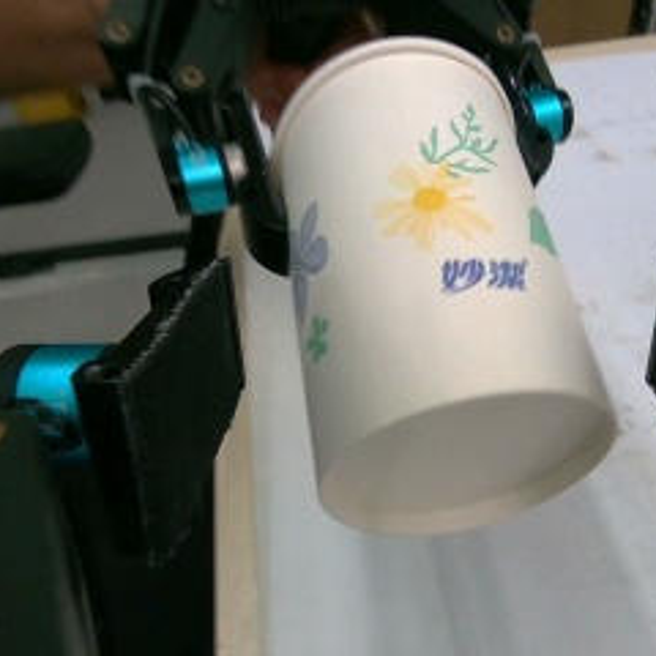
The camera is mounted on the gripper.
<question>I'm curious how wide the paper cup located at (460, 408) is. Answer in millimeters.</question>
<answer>~48 millimeters</answer>
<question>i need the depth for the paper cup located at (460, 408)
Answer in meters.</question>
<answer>~0.086 meters</answer>
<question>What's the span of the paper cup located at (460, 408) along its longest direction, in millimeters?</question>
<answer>~96 millimeters</answer>
